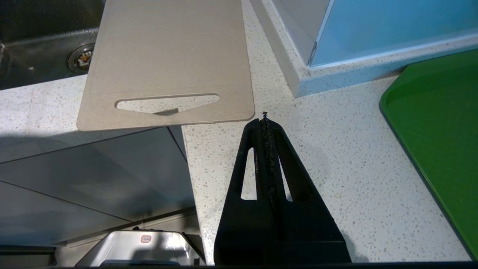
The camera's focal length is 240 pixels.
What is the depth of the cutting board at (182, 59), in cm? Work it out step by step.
True size: about 25.2 cm
Edges: (90, 66), (247, 55)
Size in pixels = sqrt((247 - 90)^2 + (66 - 55)^2) = 157 px
Depth = focal length * true size / size in pixels = 240 * 25.2 / 157 = 38.5 cm
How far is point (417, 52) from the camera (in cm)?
34.9
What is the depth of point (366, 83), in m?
0.376
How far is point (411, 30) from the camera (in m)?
0.314
